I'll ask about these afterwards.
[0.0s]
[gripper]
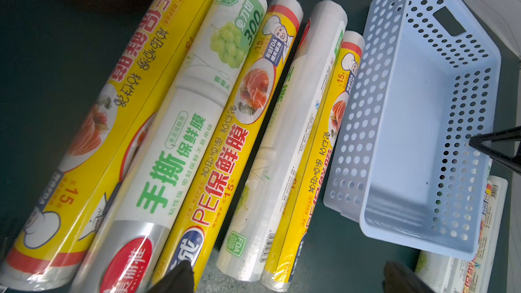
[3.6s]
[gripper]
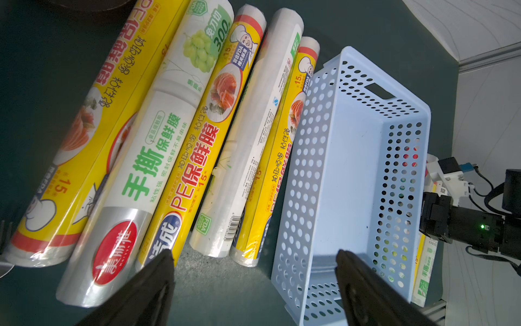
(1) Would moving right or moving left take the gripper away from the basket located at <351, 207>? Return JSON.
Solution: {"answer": "left"}
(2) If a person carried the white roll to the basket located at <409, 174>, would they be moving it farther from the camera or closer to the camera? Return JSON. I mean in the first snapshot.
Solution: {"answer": "farther"}
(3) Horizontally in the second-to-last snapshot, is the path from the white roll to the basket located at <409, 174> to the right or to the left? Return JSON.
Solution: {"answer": "right"}
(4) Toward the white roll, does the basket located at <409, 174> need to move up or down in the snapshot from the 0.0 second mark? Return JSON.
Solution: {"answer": "down"}
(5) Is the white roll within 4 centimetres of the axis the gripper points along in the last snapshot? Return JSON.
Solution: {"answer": true}
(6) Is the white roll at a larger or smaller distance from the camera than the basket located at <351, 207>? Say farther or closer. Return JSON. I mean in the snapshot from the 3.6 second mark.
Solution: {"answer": "closer"}
